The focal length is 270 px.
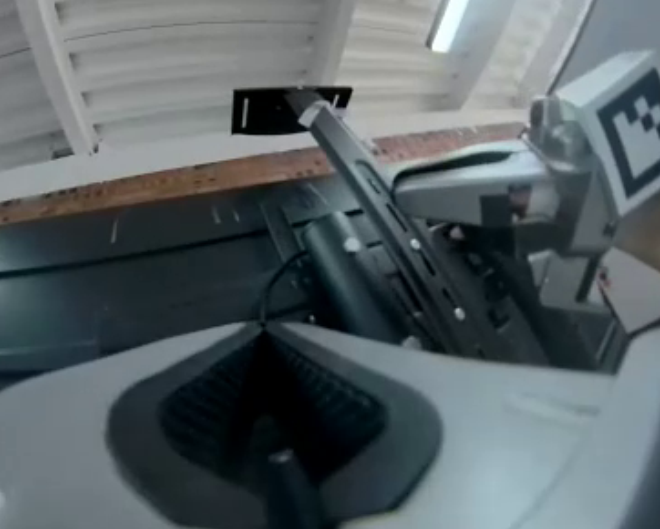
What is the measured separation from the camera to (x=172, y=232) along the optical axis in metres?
0.341

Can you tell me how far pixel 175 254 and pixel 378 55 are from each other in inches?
75.36

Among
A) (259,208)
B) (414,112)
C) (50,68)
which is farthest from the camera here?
(414,112)

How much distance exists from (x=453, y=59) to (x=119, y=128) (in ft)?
8.550

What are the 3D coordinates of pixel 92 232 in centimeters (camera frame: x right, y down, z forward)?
(-33.2, -2.9, 29.8)

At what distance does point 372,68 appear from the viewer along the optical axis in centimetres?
163.0

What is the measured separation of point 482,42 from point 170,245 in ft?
8.879

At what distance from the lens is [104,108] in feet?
3.213

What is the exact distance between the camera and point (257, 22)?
1.039 m

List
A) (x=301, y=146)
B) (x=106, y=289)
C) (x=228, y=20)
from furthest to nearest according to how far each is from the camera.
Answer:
1. (x=301, y=146)
2. (x=228, y=20)
3. (x=106, y=289)

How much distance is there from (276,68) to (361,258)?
1604mm

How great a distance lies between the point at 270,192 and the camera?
18.03 inches

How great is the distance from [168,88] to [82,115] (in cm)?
50.0

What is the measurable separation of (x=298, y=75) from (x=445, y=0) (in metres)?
0.969

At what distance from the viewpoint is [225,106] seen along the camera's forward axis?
54.16 inches

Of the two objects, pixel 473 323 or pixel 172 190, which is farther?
pixel 172 190

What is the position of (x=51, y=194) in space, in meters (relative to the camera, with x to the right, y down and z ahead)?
(-1.309, -0.266, 0.859)

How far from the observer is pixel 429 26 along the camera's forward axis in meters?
1.534

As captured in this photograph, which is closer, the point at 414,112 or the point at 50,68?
the point at 50,68

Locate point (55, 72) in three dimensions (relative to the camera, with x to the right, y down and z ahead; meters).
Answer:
(-1.125, -0.771, 0.588)

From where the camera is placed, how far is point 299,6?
42.18 inches

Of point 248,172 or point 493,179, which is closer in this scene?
point 493,179

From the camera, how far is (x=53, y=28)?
47.3 centimetres
